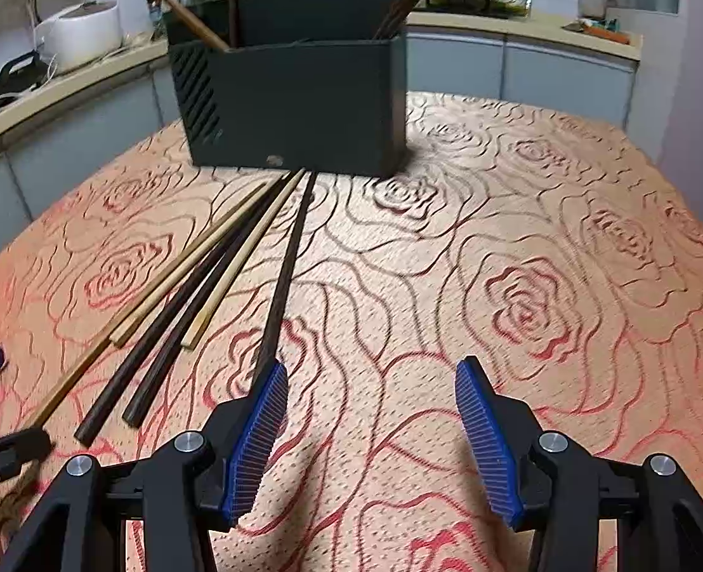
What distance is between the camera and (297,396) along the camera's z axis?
164 mm

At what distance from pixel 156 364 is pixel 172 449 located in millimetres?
116

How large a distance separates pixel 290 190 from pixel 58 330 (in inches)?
7.92

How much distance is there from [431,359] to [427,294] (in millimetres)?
43

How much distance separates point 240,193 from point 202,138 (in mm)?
90

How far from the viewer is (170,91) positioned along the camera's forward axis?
848 mm

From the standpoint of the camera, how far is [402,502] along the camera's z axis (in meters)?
0.126

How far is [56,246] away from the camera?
27.1cm

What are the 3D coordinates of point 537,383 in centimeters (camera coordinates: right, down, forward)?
(8.3, 4.5, 15.8)

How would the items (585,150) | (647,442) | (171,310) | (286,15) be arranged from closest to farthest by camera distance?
(647,442) < (171,310) < (286,15) < (585,150)

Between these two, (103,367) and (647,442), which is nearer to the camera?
(647,442)

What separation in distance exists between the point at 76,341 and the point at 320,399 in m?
0.154

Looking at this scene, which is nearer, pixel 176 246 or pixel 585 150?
pixel 176 246

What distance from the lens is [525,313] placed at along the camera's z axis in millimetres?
191

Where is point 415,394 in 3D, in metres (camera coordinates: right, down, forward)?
(0.027, 0.047, 0.162)

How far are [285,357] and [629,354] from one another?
0.174 metres

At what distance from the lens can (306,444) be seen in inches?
5.77

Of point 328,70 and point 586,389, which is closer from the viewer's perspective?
point 586,389

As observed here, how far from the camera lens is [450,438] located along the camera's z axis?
0.473ft

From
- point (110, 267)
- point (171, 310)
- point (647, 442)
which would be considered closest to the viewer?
point (647, 442)

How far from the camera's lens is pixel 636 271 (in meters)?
0.209

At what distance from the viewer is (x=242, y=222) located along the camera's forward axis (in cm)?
26.4

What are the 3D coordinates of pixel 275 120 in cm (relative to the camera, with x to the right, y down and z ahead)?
(-6.5, -13.7, 30.2)
